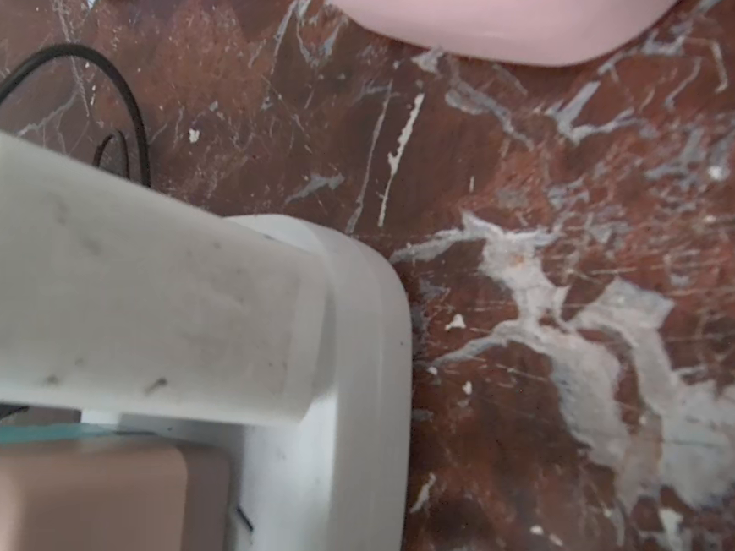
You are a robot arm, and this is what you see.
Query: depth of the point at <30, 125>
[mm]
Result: It's roughly 299 millimeters from the lens.
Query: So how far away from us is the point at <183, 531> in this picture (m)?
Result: That's 0.104 meters.
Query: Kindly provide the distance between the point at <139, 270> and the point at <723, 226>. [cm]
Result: The distance is about 9.7 centimeters.
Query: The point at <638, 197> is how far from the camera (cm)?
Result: 11.1 centimeters, roughly.
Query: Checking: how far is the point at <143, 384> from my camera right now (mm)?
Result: That's 82 millimeters.
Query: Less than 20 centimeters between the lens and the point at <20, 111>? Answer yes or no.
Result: No
